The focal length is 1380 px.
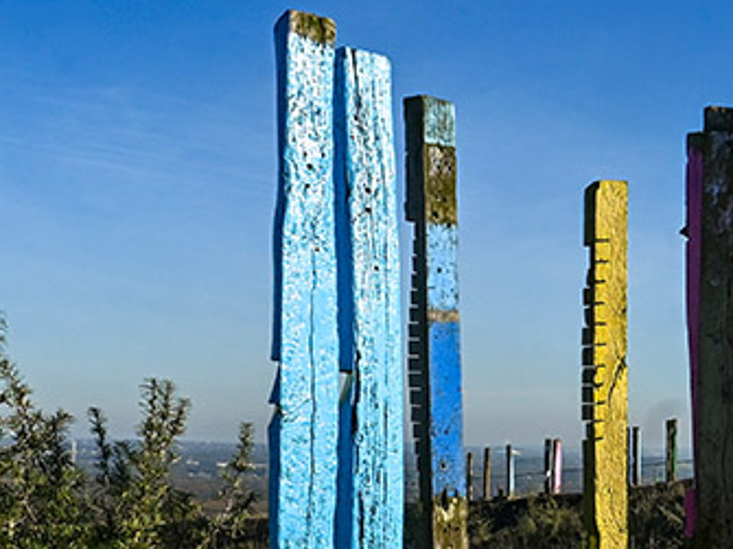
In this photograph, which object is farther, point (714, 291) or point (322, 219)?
point (714, 291)

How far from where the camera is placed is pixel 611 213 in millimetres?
7516

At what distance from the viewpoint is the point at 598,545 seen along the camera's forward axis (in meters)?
7.51

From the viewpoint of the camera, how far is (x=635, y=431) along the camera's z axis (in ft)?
95.6

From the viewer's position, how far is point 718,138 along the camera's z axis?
8.72 meters

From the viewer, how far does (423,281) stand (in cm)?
827

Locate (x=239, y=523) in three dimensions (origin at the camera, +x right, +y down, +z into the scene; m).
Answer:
(-0.80, 1.59, 8.92)

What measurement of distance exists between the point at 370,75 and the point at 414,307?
185 cm

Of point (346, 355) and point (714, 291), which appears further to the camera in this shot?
point (714, 291)

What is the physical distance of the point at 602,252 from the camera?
7433 millimetres

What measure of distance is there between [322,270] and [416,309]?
180 cm

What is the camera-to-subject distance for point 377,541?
267 inches

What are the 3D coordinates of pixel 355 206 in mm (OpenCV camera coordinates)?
(-41, -320, 6727)

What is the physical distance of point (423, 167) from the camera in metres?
8.39

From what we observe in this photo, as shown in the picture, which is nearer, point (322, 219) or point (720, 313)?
point (322, 219)

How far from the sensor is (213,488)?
28.9ft

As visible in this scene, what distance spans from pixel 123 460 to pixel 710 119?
13.9 ft

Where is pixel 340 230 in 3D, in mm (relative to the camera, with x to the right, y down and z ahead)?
(-115, -205, 6746)

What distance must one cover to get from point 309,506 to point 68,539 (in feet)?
5.70

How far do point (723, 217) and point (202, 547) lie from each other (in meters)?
3.84

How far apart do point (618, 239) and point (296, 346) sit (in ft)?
6.68
